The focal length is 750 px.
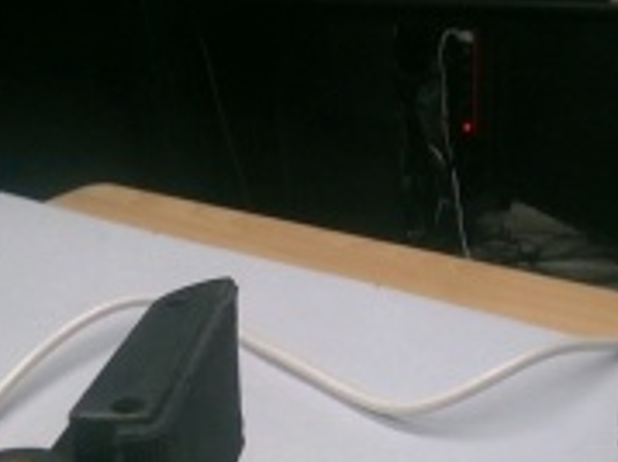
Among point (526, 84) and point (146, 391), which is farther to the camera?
point (526, 84)

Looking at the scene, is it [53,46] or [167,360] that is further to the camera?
[53,46]

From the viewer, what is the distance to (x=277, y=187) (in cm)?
168.1

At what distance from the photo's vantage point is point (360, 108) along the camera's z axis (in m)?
1.591

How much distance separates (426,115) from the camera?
1861 mm

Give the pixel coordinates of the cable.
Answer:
(395, 408)

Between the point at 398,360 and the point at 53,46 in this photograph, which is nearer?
the point at 398,360

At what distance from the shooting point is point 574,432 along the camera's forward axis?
32.5cm

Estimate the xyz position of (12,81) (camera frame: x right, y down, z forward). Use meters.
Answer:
(-0.420, -0.211, 1.105)

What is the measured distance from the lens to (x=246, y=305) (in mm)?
458

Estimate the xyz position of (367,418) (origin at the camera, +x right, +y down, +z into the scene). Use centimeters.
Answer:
(2.8, 8.9, 34.6)

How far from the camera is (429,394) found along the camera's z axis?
1.172 feet

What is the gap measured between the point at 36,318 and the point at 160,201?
213 mm

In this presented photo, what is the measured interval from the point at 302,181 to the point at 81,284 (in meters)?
1.200

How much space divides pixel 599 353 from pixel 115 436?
0.356 metres

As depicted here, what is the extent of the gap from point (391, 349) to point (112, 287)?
20.3 centimetres

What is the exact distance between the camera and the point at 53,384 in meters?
0.392

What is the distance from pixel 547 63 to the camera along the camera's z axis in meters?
1.766
